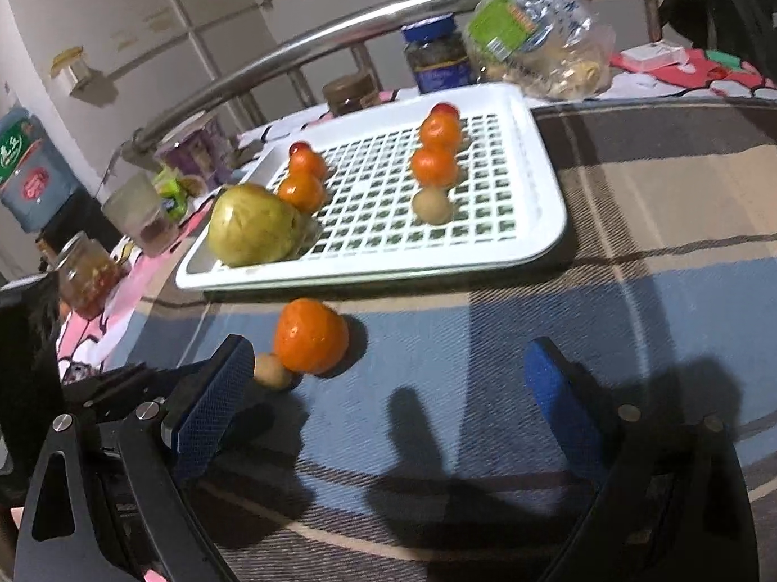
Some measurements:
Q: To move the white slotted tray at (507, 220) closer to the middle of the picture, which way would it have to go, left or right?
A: left
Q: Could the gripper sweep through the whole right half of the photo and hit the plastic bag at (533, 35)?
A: yes
